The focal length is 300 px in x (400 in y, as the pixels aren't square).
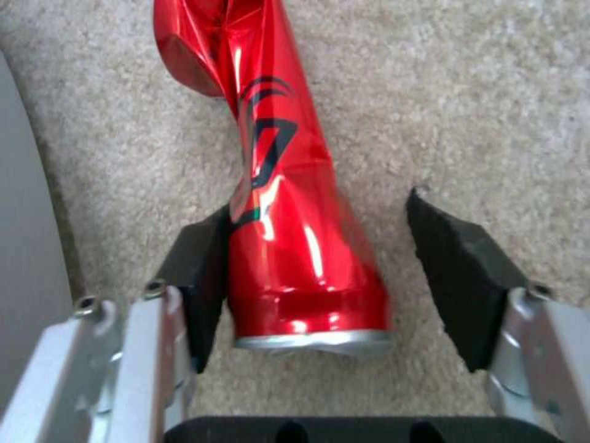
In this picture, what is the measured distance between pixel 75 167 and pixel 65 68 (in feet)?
0.139

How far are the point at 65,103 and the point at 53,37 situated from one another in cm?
3.0

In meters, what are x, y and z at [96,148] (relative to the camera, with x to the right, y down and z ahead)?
(-0.105, -0.029, 0.156)

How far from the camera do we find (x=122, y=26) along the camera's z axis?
6.41 inches

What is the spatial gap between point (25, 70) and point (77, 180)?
2.24 inches

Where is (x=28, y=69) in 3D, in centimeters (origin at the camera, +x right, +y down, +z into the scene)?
(-14.6, -6.2, 16.2)

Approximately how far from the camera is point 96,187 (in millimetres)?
153

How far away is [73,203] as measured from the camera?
153 millimetres

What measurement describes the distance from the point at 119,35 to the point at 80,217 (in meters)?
0.077

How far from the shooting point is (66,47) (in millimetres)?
162

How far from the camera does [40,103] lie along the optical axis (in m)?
0.160

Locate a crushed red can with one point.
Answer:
(276,184)

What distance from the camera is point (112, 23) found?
0.536 ft

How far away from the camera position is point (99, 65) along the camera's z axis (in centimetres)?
16.1

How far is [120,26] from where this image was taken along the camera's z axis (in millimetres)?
163
